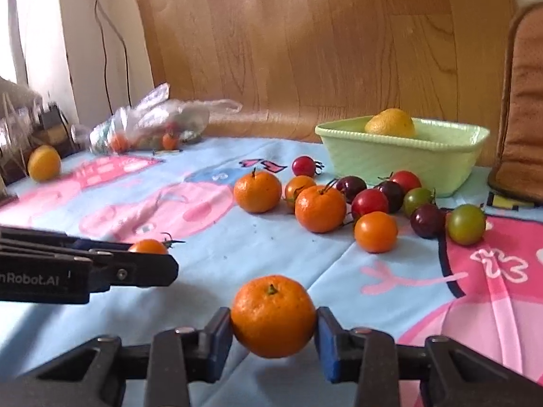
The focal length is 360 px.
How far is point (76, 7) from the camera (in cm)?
66.7
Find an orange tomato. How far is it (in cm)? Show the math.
Position in the image: (376, 230)
Edge pixels: (354, 232), (397, 232)
Size in pixels = 397 - 354 = 43 px
True size ~ 2.9 cm
Distance = focal length * true size / size in pixels = 360 * 2.9 / 43 = 24.3 cm
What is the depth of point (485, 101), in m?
0.395
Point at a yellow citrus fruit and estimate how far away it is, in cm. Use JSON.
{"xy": [43, 165], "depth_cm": 52.5}
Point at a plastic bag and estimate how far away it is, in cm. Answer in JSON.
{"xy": [138, 127], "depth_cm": 59.4}
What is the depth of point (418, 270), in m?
0.208
